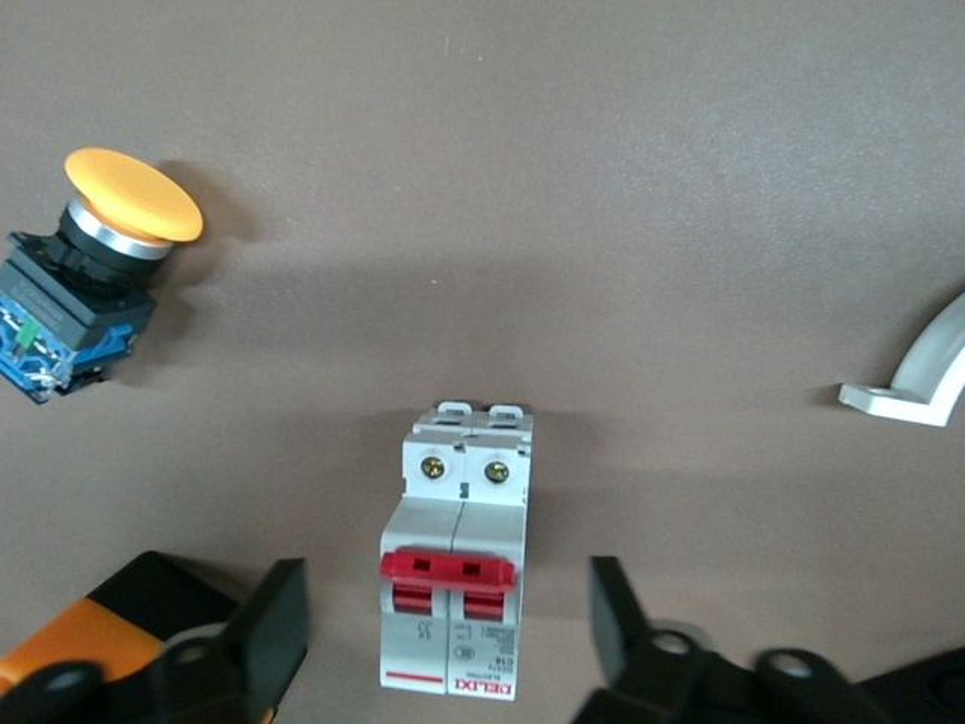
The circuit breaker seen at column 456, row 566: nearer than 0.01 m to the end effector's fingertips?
No

